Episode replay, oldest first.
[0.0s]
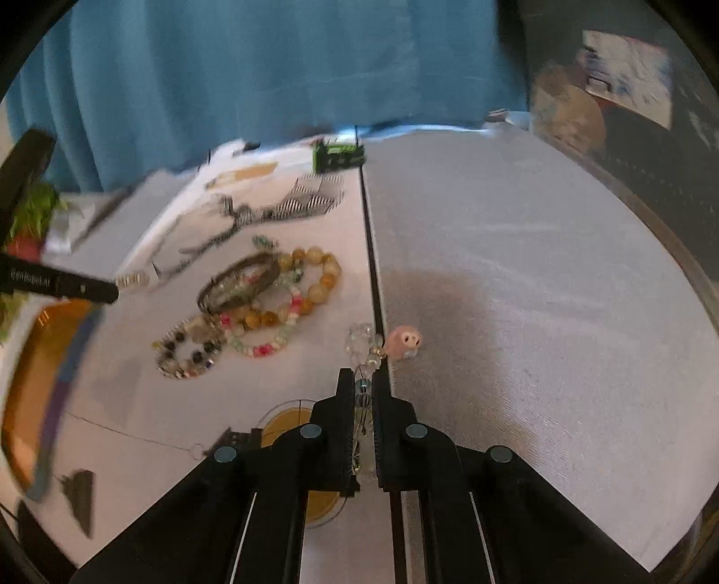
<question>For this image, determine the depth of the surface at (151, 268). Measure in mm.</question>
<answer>236 mm</answer>
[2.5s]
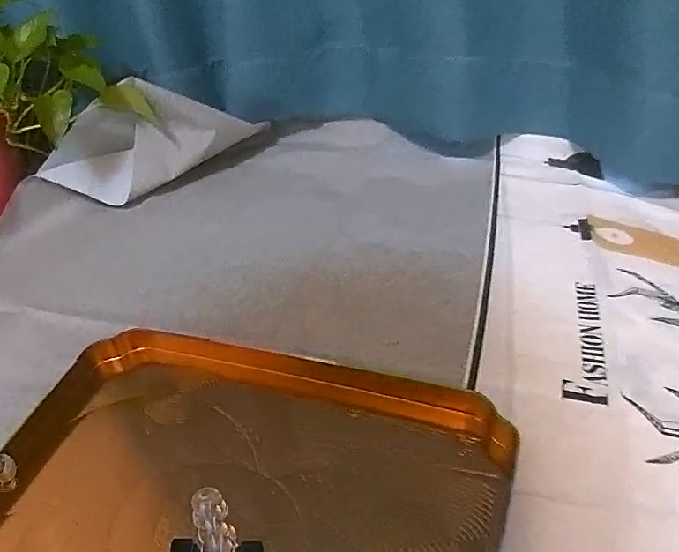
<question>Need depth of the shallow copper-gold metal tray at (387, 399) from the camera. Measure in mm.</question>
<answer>279 mm</answer>
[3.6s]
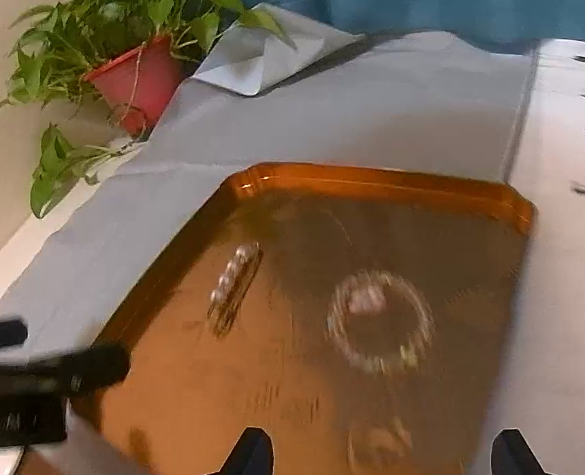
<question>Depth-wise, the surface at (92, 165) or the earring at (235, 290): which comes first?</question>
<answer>the earring at (235, 290)</answer>
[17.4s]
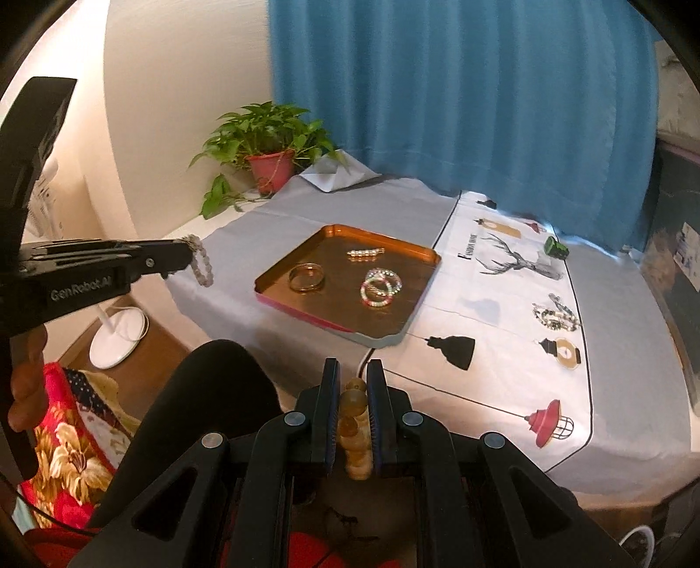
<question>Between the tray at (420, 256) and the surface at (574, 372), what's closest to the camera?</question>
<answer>the surface at (574, 372)</answer>
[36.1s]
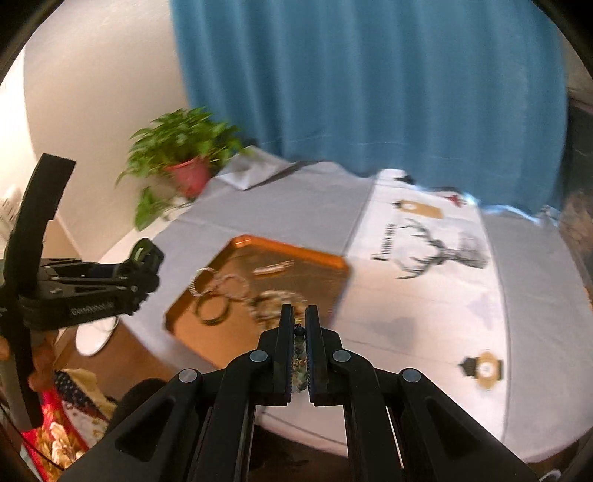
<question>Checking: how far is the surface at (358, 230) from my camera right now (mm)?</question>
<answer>466 mm</answer>
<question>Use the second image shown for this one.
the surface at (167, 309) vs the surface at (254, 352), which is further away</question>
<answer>the surface at (167, 309)</answer>
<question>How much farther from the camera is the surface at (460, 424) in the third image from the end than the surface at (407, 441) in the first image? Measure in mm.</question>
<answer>96 mm</answer>
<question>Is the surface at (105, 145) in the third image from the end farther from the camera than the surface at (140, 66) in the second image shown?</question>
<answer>yes</answer>
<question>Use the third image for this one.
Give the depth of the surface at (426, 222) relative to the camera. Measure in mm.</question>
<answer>276 mm</answer>
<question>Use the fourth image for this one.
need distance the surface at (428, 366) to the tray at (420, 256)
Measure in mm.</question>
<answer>250 mm</answer>
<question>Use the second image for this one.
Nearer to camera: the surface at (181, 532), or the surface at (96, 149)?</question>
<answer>the surface at (181, 532)</answer>
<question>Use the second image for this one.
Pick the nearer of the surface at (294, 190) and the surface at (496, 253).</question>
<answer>the surface at (496, 253)</answer>
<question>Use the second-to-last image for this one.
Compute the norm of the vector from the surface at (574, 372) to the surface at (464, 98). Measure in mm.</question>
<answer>713 mm</answer>
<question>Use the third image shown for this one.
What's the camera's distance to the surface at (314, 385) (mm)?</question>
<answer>206 mm</answer>
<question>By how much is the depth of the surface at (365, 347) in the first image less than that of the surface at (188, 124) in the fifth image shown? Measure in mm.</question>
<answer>385 mm</answer>
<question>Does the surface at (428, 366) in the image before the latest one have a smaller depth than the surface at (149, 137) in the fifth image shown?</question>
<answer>yes</answer>
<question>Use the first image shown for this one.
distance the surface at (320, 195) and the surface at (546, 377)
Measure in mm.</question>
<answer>264 mm</answer>
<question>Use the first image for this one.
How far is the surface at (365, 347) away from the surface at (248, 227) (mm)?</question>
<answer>183 mm</answer>
